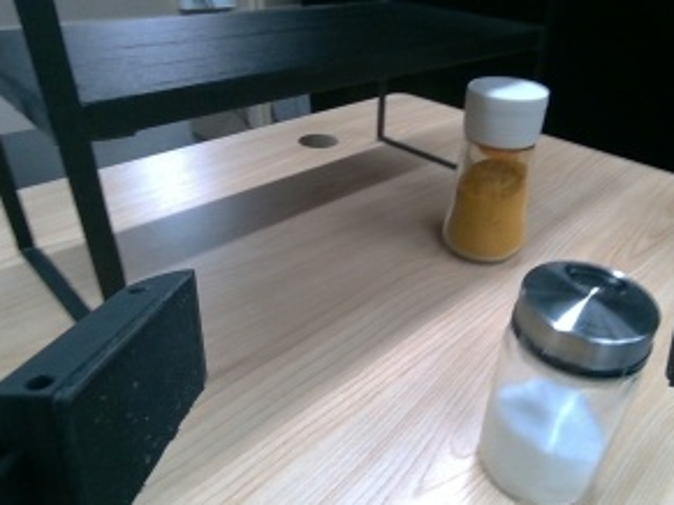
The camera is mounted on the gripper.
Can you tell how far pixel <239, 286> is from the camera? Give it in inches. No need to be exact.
16 inches.
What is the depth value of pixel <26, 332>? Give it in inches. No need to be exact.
14 inches.
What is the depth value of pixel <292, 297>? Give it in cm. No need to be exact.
39 centimeters.
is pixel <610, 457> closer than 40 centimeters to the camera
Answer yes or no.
Yes.
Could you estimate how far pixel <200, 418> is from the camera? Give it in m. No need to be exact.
0.29 meters.
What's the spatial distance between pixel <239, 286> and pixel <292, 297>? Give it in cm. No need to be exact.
4 centimeters.
